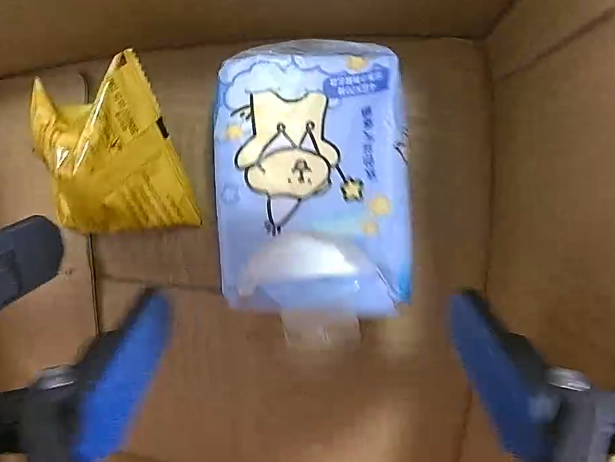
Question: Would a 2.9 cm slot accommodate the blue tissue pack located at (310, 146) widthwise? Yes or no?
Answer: No.

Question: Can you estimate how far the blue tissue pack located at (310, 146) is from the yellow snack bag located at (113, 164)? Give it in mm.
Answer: Approx. 76 mm.

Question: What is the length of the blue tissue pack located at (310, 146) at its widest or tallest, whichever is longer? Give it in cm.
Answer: Approx. 9 cm.

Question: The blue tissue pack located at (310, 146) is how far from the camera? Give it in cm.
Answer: Approx. 14 cm.

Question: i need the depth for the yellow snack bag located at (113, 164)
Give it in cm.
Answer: Approx. 15 cm.

